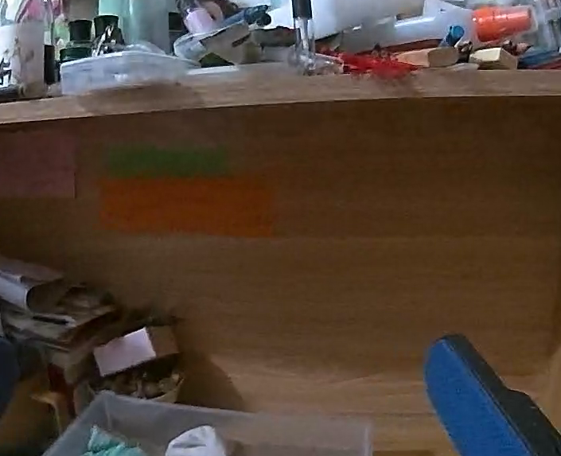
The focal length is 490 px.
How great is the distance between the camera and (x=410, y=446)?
0.478m

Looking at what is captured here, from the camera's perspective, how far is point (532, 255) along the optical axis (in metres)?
0.471

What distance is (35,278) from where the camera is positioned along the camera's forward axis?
0.464 m

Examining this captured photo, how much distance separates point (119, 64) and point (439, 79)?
0.606 feet

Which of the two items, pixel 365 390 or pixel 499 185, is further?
pixel 365 390

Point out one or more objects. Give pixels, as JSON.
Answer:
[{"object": "clear plastic box", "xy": [313, 429]}]

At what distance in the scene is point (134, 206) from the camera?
537 mm

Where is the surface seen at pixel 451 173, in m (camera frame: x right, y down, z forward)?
(0.173, -0.053, 0.472)

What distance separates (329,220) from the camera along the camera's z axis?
50.4cm

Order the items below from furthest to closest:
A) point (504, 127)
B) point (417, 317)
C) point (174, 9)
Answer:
point (417, 317) > point (504, 127) > point (174, 9)

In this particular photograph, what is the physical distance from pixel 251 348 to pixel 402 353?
17.0 cm

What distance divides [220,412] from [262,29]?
0.322 m

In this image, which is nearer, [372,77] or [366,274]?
[372,77]

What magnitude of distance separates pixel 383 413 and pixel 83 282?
1.286 ft

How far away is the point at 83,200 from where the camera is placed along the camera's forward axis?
0.546m

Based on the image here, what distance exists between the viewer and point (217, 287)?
54.0cm

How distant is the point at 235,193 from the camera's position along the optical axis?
1.689ft

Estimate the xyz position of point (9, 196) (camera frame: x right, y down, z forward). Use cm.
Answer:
(-34.7, -3.9, 56.3)
